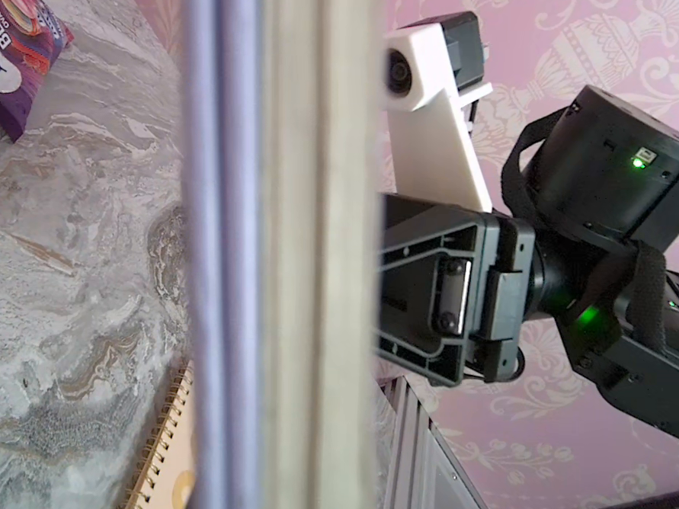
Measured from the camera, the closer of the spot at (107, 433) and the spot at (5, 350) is the spot at (5, 350).
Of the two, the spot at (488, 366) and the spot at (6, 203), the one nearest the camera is the spot at (488, 366).
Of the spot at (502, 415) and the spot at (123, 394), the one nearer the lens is the spot at (123, 394).
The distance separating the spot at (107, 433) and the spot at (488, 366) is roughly 246 mm.
